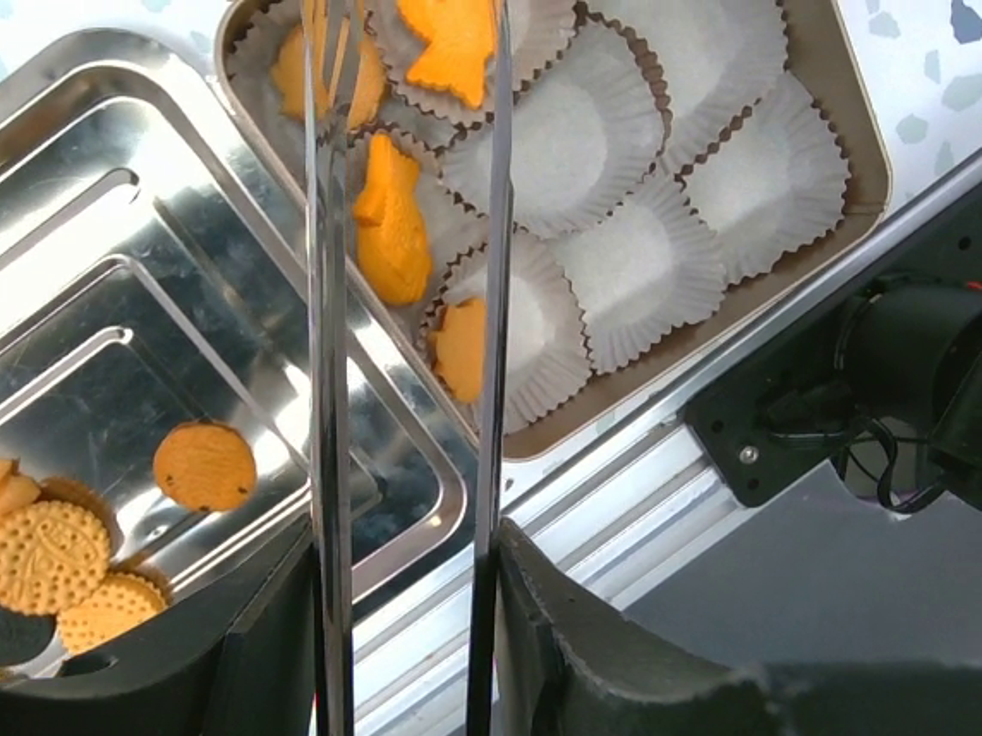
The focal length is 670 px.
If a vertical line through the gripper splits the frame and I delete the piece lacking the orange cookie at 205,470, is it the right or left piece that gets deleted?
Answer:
right
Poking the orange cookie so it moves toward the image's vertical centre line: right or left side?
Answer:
left
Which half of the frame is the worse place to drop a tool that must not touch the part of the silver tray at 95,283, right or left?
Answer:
left
